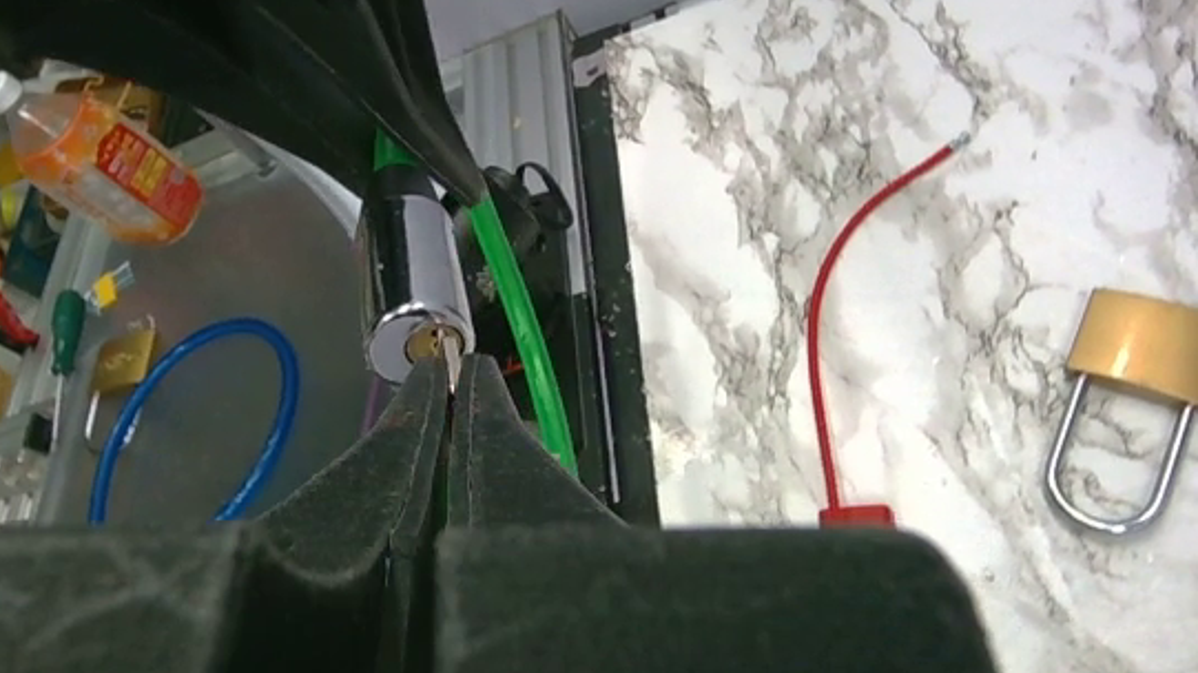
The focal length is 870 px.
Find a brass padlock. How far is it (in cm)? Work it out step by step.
Pixel: (1137, 342)
Edge pixels: (1102, 532), (1148, 298)
Span in pixels = √((1148 - 1102)² + (532 - 298)²) = 238 px
True span ≈ 11.1 cm
Depth = focal length · true span / span in pixels = 870 · 11.1 / 238 = 40.6 cm
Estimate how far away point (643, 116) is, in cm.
63.4
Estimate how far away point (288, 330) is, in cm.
68.8
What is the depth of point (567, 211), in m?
0.612
